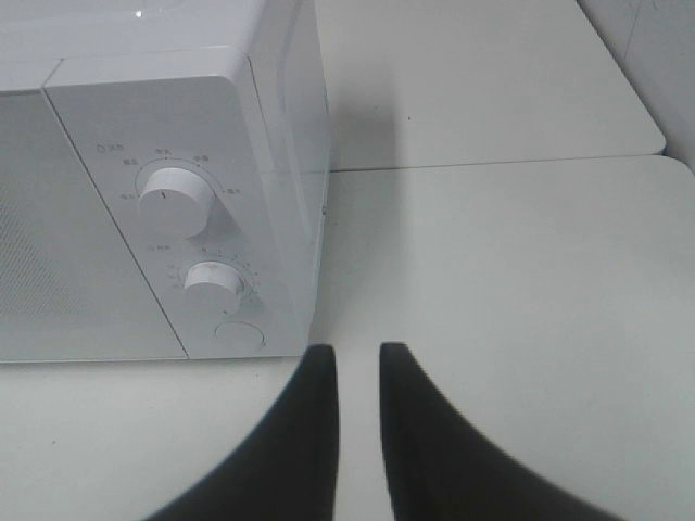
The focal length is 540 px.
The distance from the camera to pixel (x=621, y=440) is 14.8 in.
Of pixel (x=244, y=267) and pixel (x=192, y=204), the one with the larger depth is pixel (x=244, y=267).
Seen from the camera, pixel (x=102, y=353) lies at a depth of 16.7 in.
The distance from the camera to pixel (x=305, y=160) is 17.4 in.
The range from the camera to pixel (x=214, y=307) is 13.9 in.
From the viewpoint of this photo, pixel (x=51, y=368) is 17.0 in away.
